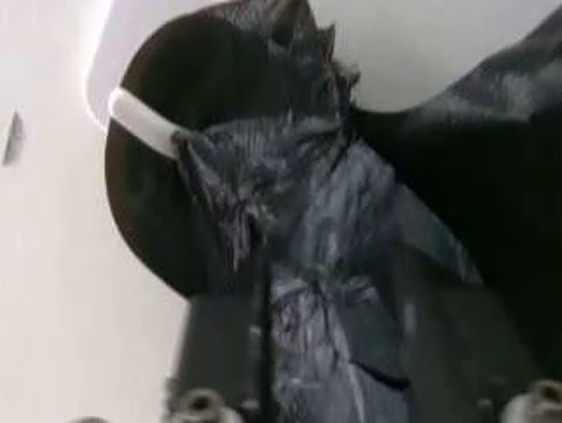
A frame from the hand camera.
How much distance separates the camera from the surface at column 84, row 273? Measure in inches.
8.1 inches.
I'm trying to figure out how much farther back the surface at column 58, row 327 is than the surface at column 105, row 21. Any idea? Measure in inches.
1.3 inches.
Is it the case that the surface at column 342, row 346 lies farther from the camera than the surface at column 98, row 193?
No.
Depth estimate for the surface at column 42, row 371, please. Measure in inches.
8.7 inches.
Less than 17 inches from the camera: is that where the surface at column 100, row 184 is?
Yes.
